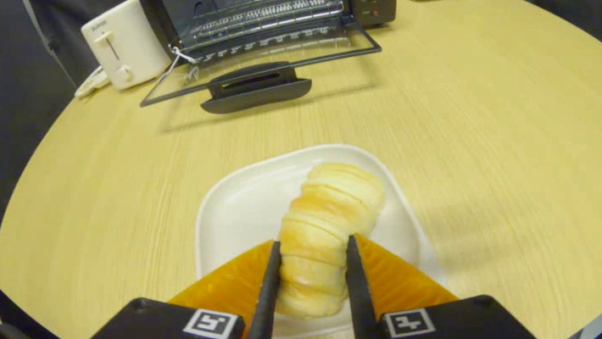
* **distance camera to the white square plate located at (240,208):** 20 centimeters.
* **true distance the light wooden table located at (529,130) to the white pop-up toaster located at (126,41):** 51 centimeters.
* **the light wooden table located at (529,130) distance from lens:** 17 centimeters.
